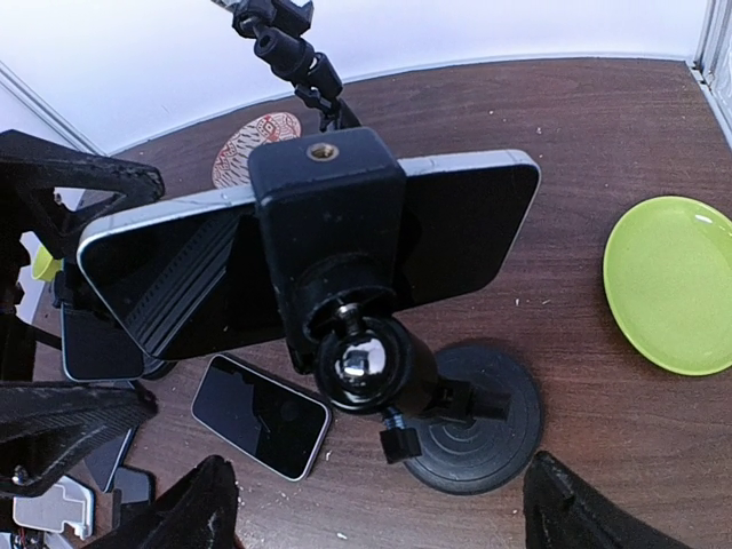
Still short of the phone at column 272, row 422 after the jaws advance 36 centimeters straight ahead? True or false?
False
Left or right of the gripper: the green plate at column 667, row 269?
I'd say right.
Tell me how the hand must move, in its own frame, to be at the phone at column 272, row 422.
Go 8.8 centimeters to the left, 15.8 centimeters down and 17.0 centimeters forward.
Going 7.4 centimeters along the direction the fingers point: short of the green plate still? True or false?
True
